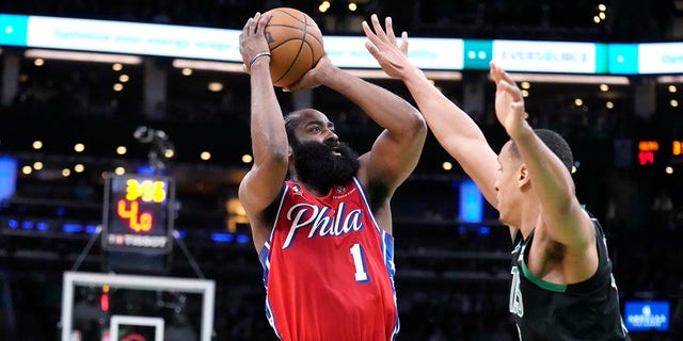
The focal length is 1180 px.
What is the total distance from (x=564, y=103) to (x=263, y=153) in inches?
980

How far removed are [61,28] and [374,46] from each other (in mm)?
21396

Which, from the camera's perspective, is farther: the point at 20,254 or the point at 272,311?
the point at 20,254

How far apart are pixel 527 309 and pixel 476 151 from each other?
1.15 metres

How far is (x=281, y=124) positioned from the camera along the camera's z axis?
15.4ft

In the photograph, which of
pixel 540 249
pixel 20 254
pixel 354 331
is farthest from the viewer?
pixel 20 254

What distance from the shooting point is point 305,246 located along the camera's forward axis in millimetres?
4770

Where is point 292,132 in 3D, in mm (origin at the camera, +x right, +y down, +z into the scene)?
(-208, -163, 5043)

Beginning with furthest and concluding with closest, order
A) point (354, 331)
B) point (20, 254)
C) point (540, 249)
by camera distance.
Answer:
point (20, 254) > point (354, 331) > point (540, 249)

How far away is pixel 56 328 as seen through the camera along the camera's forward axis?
23.8 m

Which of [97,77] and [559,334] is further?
[97,77]

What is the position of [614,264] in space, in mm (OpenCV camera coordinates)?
(5791, 2006, 24969)

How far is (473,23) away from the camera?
1047 inches

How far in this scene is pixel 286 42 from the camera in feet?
16.3

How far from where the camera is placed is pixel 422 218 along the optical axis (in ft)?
91.7

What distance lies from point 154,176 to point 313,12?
1236 centimetres

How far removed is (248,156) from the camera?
86.2ft

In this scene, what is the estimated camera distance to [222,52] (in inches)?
1001

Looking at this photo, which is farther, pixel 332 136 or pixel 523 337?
pixel 332 136

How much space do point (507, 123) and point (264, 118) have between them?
1.35 metres

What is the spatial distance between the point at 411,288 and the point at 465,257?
1.41m

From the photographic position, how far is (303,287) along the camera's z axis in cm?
471

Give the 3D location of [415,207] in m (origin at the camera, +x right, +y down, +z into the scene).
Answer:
(1.85, 0.92, 29.25)
